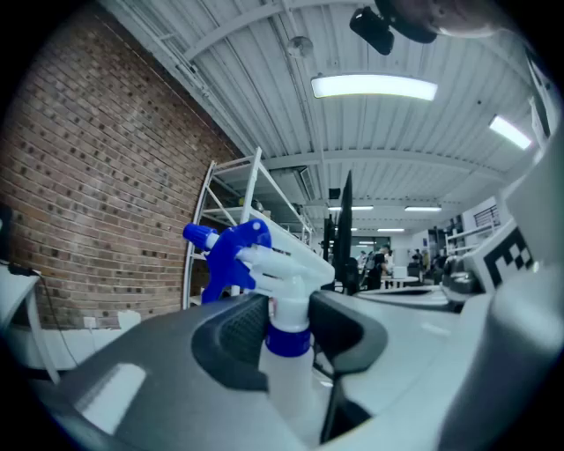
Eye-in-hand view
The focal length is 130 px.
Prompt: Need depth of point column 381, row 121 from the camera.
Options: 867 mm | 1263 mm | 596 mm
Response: 1263 mm

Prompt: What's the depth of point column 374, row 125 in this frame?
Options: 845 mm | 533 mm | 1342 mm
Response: 1342 mm

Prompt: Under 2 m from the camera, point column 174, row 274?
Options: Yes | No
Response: Yes

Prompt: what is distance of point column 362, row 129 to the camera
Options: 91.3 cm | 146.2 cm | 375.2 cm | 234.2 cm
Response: 146.2 cm

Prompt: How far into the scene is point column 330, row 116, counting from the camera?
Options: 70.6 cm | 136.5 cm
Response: 136.5 cm

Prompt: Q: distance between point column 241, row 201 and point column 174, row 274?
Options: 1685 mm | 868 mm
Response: 868 mm

